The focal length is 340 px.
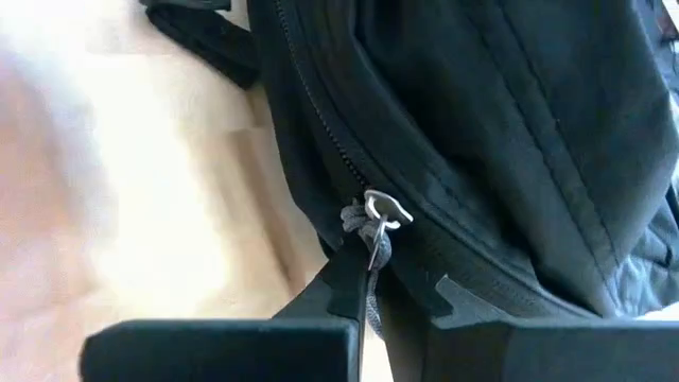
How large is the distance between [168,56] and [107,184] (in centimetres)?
6.4

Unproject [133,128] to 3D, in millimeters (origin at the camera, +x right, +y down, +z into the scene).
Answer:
(-83, -25, 137)

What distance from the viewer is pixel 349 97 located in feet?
0.361

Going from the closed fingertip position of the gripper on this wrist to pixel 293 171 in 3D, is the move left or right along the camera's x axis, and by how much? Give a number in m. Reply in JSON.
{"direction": "left", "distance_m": 0.029}

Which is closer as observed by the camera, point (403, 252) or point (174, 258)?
point (403, 252)

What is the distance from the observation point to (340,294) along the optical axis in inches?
2.61

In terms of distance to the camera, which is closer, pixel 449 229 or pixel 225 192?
pixel 449 229

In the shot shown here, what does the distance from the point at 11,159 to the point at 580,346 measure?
0.522ft

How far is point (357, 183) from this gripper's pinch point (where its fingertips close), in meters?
0.022

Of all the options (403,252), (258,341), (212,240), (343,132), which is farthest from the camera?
(212,240)

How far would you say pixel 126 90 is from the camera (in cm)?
14.0

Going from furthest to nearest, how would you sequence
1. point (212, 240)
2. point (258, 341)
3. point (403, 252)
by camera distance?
point (212, 240) > point (403, 252) > point (258, 341)

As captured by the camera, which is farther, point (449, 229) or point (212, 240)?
point (212, 240)

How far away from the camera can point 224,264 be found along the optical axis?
0.141m

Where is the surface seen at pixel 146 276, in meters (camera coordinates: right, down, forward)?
(-0.071, 0.031, 0.125)

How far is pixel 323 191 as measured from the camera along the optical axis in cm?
13.4

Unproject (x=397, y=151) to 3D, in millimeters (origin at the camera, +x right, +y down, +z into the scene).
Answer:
(18, -13, 106)

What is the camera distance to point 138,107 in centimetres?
14.1

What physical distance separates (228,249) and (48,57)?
100 millimetres

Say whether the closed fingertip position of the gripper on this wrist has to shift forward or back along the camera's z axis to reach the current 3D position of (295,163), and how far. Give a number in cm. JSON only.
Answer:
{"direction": "forward", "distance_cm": 2.8}

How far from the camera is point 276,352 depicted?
0.115 feet

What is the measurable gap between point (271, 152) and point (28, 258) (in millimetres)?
98

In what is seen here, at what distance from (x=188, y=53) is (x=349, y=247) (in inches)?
5.01

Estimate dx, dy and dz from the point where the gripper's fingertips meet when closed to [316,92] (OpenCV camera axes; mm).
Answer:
(-18, -52, 7)

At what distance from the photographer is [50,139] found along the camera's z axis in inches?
4.79

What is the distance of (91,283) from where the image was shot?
4.59 inches
